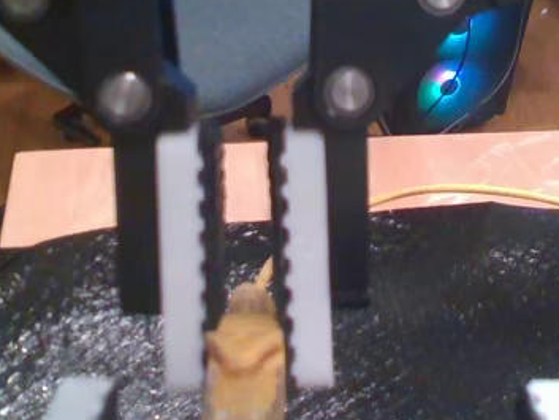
the spot at (146, 54) distance from lens ... 0.14 metres
how much farther the spot at (536, 99) is than the spot at (197, 13) ... 0.67 metres
the spot at (11, 110) to the spot at (384, 94) depth separation ... 1.81 metres
farther of the spot at (491, 127) and the spot at (361, 73) ... the spot at (491, 127)
